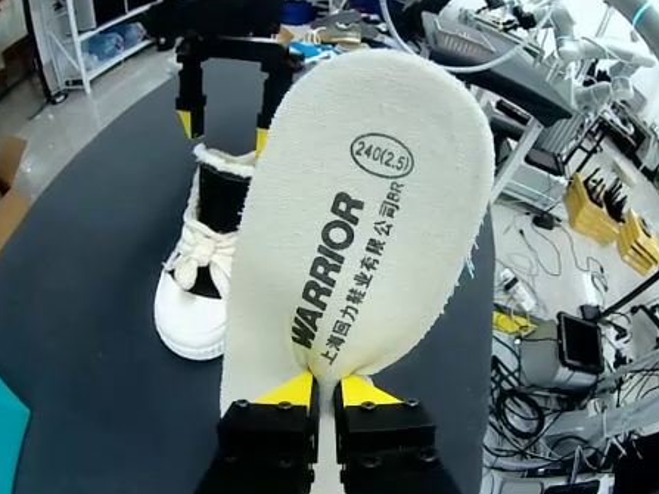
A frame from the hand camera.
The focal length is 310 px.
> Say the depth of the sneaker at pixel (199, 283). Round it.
24 cm.
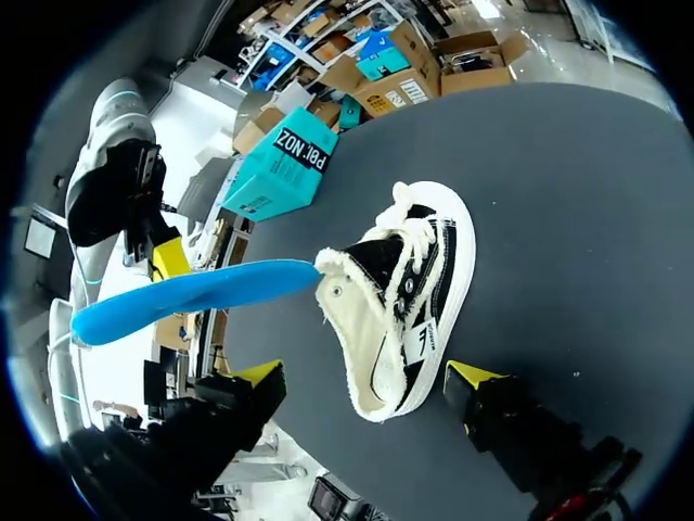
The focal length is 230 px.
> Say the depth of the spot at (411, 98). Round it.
106 cm.
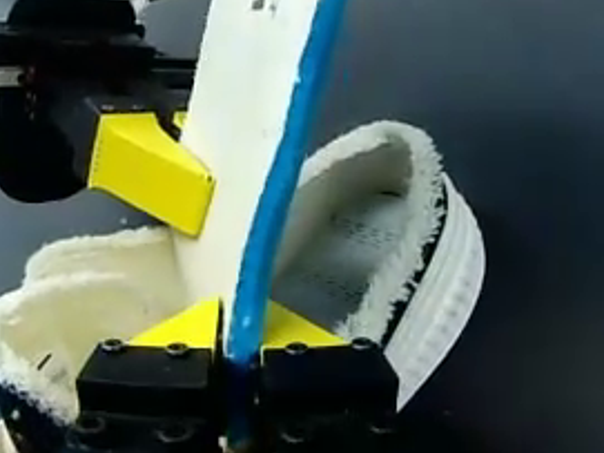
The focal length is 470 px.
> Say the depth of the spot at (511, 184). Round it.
18 cm.
